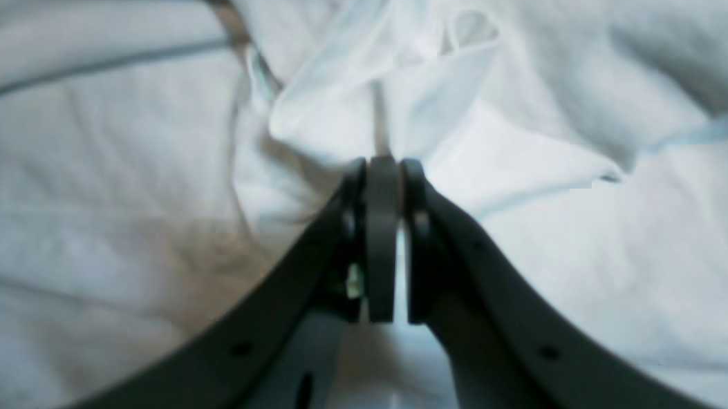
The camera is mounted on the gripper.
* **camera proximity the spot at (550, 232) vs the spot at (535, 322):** The spot at (535, 322).
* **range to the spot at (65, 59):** 7.6 in.
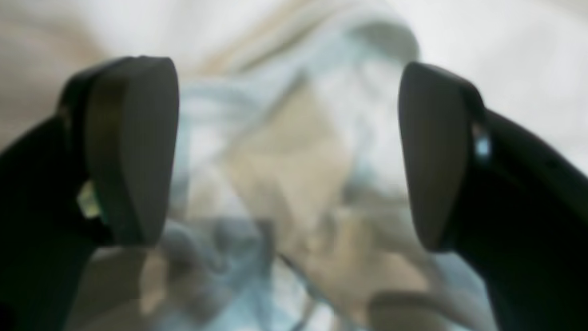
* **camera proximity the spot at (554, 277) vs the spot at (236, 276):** The spot at (554, 277).
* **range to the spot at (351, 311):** 6.8 in.
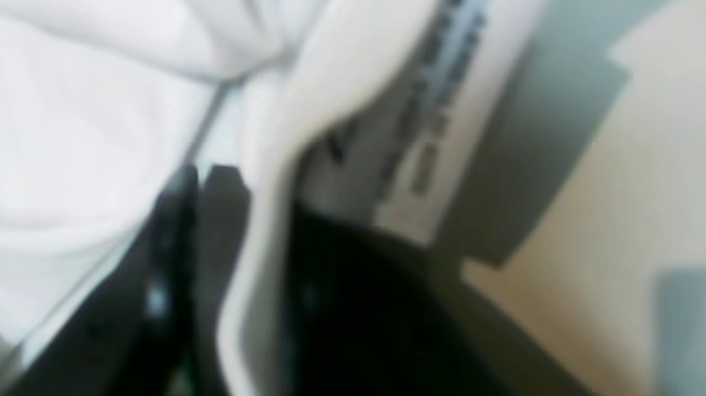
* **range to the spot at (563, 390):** 3.7 in.
